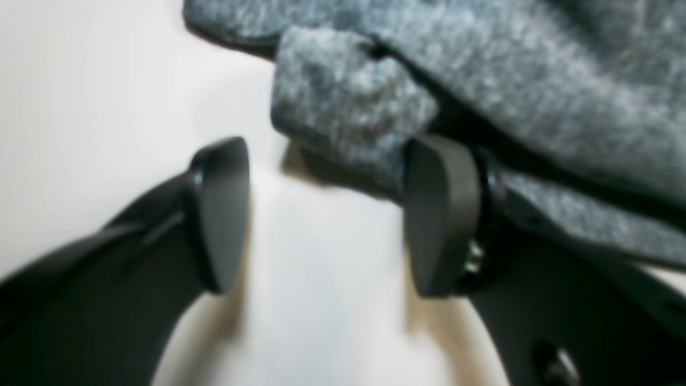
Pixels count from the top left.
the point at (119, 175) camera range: 14.6cm
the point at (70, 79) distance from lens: 15.6cm
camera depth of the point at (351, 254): 12.9cm
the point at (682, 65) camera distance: 11.8cm
